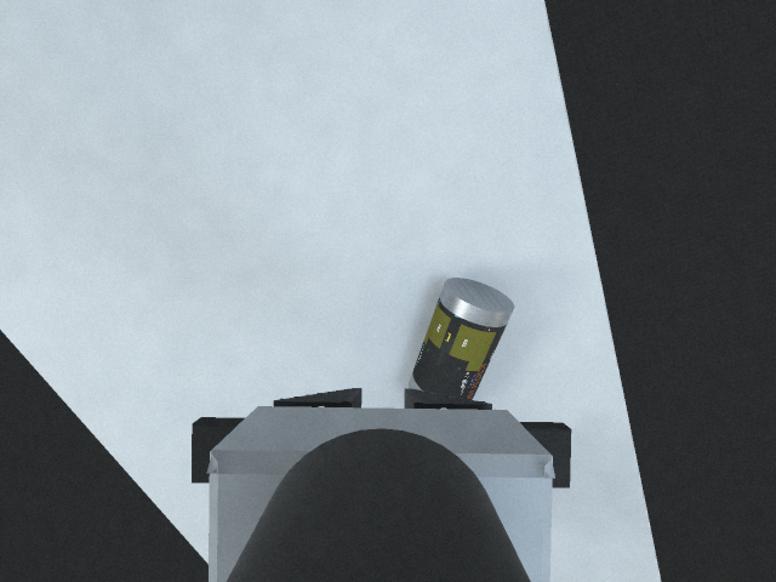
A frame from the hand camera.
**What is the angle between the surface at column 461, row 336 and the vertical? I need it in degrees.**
approximately 73°

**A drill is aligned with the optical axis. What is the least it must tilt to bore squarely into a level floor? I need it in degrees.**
approximately 24°

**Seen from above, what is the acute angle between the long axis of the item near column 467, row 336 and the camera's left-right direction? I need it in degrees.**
approximately 75°

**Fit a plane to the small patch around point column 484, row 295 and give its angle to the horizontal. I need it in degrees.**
approximately 90°

